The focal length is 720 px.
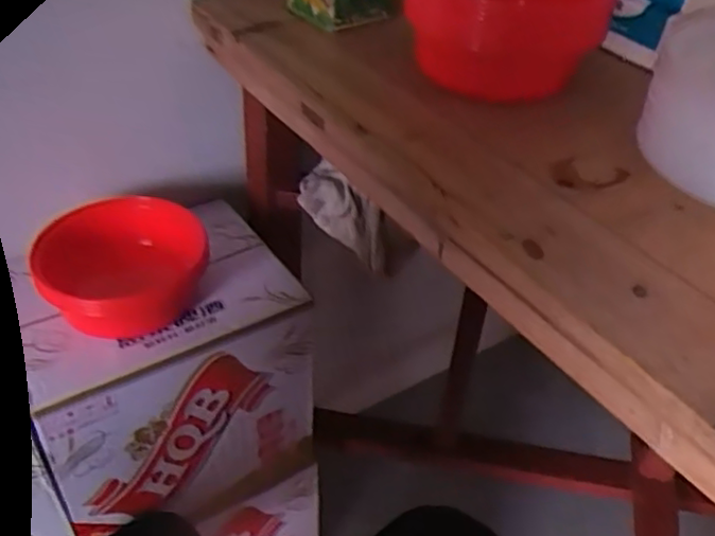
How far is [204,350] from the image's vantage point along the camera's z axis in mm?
736

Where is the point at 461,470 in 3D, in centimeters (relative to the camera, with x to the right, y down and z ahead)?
(16.4, 31.8, 113.1)

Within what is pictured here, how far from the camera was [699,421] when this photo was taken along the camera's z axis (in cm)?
36.3

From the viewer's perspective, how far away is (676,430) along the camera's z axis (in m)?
0.383

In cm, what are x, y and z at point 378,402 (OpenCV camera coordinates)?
(4.2, 27.2, 146.6)

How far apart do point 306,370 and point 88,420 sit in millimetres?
255

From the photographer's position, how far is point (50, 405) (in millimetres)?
676

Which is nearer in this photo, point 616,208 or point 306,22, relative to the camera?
point 616,208

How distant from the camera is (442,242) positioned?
52.6 cm

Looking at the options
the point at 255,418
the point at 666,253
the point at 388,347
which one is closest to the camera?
the point at 666,253

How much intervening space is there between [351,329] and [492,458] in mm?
382

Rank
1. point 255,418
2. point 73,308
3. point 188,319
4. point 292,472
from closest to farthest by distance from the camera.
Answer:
point 73,308
point 188,319
point 255,418
point 292,472

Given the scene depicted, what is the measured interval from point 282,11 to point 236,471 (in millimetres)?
544

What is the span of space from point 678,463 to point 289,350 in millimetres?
486

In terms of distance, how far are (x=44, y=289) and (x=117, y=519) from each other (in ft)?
0.949

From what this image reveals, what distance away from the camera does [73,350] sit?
2.345 ft

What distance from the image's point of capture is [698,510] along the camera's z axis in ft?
3.473

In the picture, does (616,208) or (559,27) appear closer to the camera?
(616,208)

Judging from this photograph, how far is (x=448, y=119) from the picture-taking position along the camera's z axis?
1.900 ft

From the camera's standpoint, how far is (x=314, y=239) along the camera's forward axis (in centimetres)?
122.2

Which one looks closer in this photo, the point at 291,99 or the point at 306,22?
the point at 291,99

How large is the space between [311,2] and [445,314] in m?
0.748

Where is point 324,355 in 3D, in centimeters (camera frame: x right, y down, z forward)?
(-6.5, 17.0, 141.0)
